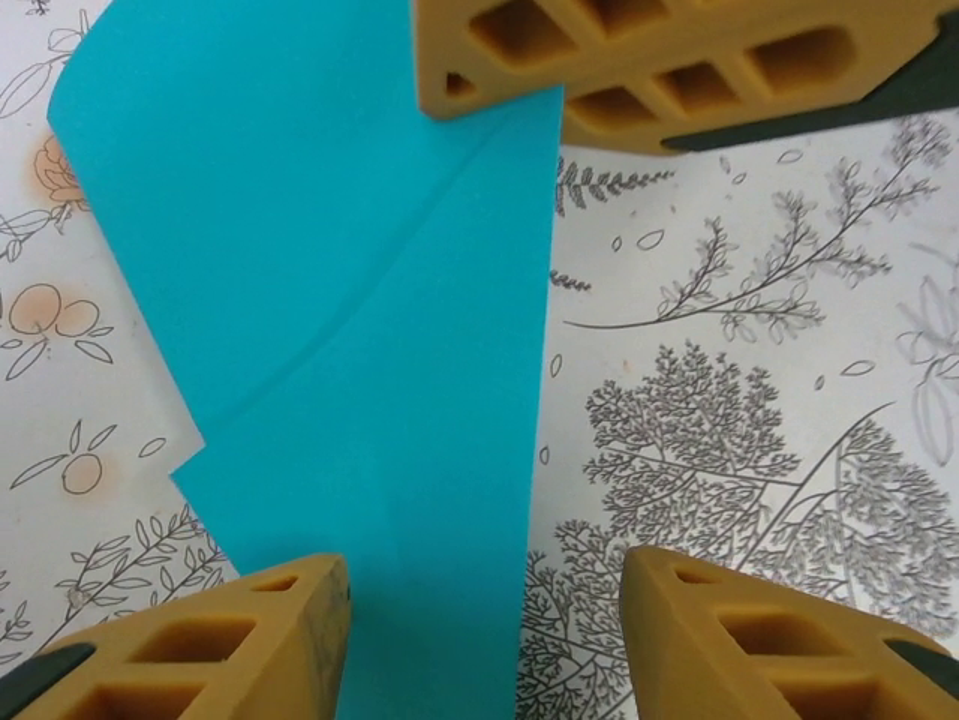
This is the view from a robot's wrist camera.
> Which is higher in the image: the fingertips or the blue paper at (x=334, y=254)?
the blue paper at (x=334, y=254)
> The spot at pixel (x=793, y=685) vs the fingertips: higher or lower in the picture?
lower
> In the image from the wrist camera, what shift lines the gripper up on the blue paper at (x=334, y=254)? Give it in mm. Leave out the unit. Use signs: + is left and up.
30, 41
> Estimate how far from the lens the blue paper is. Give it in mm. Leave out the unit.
116
